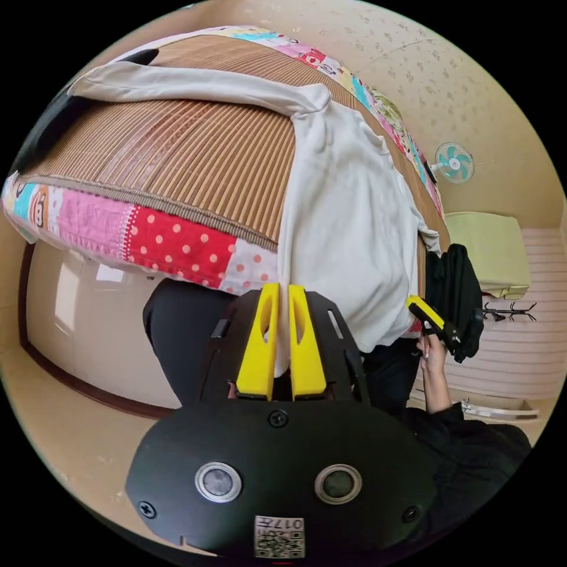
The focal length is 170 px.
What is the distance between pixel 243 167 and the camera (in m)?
0.175

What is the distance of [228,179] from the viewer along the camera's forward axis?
0.167 metres

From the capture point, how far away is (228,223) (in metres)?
0.168

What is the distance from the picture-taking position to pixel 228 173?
0.167 metres

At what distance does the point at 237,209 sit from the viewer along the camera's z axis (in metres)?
0.171

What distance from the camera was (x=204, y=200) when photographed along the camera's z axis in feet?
0.504

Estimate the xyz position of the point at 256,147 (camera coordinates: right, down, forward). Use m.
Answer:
(-0.044, -0.201, 0.185)

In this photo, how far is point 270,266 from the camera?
0.658ft

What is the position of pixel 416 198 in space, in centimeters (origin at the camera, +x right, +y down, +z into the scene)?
(57.0, -39.9, 53.2)

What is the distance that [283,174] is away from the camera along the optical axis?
0.205 m

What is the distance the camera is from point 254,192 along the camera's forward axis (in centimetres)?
18.2

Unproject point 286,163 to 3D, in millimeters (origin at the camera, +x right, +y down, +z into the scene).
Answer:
(-2, -187, 208)
